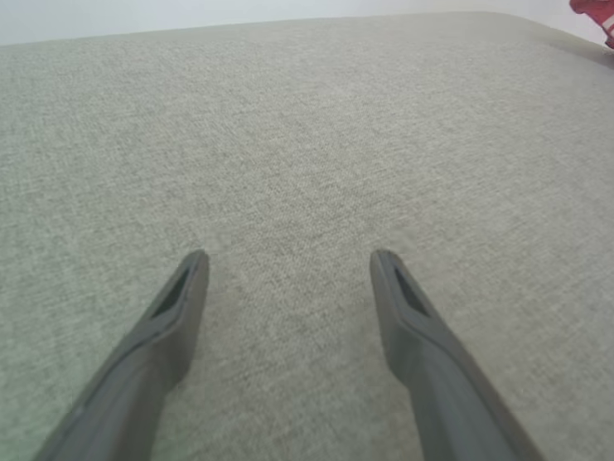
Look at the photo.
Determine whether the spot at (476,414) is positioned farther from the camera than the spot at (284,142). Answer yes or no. no
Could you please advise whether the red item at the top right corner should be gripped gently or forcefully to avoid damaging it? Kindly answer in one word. Gently
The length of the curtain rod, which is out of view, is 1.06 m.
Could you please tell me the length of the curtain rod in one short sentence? The curtain rod is 1.06 m long.
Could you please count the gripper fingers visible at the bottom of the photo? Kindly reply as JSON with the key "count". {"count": 2}
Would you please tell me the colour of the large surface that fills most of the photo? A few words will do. Grey, slightly greenish
